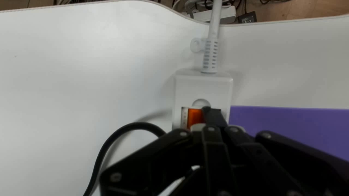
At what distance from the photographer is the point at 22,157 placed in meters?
0.25

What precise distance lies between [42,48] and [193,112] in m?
0.17

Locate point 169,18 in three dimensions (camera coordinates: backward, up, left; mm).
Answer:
(-188, 75, 6)

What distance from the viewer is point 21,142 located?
24.4 centimetres

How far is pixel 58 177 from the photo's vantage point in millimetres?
253

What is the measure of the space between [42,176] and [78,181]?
0.05m

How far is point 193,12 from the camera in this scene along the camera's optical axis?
33.23 inches

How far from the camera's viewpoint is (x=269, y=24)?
18.3 cm

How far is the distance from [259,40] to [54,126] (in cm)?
24.1

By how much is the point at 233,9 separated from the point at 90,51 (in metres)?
0.72

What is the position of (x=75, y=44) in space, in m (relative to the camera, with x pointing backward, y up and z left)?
(-0.204, 0.055, 0.102)

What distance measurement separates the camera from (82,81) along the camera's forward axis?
0.702 ft

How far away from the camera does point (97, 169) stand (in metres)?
0.24

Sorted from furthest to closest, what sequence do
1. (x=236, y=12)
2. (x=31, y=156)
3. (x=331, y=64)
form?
(x=236, y=12) → (x=31, y=156) → (x=331, y=64)

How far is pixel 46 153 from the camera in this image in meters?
0.24

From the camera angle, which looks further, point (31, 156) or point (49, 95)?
point (31, 156)

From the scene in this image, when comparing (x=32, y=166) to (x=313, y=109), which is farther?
(x=32, y=166)

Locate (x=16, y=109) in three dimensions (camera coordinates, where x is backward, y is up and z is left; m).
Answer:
(-0.231, -0.012, 0.184)

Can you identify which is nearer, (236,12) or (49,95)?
(49,95)

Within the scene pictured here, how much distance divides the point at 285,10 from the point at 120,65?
87.6 centimetres

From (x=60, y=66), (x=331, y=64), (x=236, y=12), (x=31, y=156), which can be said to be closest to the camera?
(x=331, y=64)

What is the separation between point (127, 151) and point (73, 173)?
78 millimetres

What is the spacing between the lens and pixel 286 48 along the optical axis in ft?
0.61
